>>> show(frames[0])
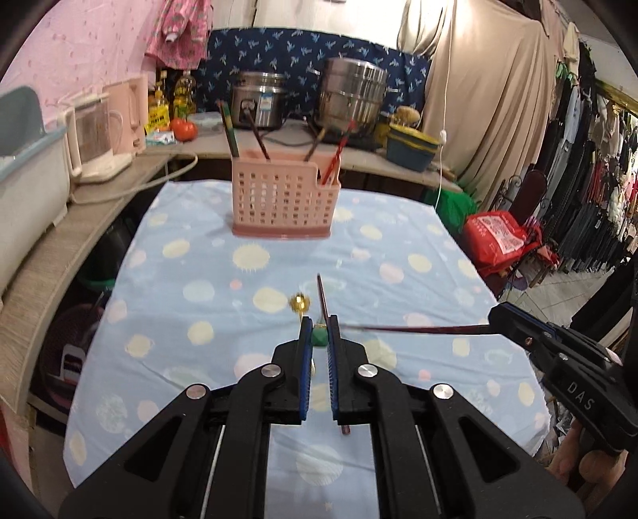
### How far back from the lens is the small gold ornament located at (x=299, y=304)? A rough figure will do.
about 330 mm

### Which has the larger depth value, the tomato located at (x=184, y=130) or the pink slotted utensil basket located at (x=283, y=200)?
the tomato

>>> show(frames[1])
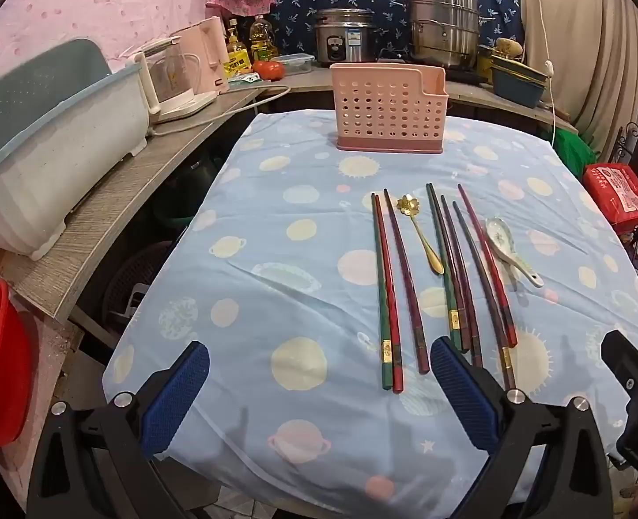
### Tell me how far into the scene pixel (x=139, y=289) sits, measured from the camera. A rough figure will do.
about 544 mm

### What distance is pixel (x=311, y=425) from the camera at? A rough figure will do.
about 173 mm

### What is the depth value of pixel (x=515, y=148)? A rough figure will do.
about 423 mm

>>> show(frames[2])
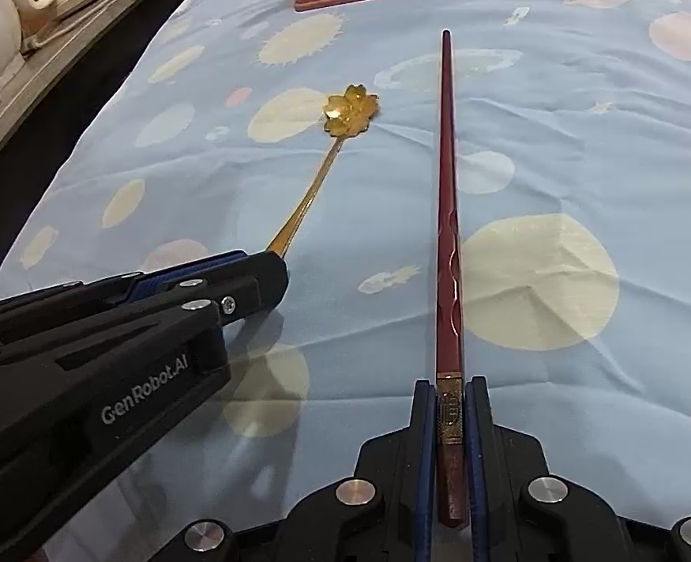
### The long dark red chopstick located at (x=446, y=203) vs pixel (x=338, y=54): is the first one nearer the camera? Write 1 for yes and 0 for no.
1

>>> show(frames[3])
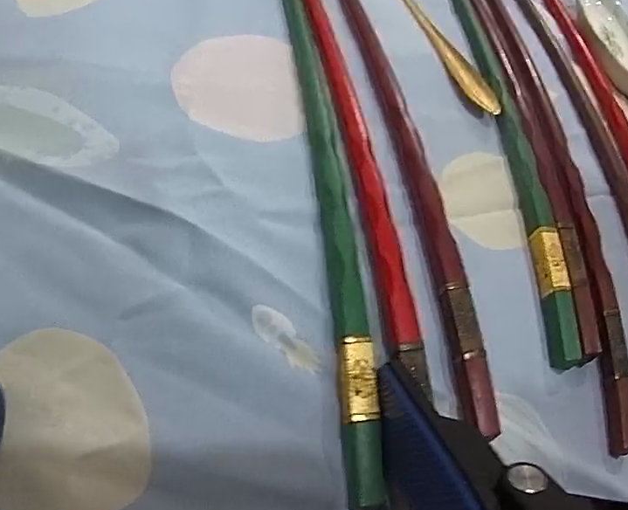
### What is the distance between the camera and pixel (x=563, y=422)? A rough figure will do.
about 129 mm

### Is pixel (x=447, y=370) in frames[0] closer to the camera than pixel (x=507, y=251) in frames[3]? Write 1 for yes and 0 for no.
0

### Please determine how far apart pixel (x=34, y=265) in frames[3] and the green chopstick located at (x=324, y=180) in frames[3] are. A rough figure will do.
about 79 mm

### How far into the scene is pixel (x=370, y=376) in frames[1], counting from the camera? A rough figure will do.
about 194 mm

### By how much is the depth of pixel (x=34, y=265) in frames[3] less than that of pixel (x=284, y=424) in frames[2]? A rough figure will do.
27 mm

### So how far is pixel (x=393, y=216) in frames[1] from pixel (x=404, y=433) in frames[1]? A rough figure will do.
about 230 mm

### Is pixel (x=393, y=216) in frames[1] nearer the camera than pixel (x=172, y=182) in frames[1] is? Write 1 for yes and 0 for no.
1

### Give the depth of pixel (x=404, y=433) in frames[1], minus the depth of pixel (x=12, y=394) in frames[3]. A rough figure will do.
55 mm

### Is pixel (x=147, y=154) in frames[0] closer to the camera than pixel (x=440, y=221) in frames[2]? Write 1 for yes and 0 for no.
0

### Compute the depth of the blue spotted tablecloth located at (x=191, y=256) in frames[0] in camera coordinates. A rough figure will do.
about 371 mm

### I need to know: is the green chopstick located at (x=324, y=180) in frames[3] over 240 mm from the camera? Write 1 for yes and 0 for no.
0

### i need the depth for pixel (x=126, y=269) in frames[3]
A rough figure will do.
about 124 mm

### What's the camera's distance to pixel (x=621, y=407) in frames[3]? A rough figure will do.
about 128 mm

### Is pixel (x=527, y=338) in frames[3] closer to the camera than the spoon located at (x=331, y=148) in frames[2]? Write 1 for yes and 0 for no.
1

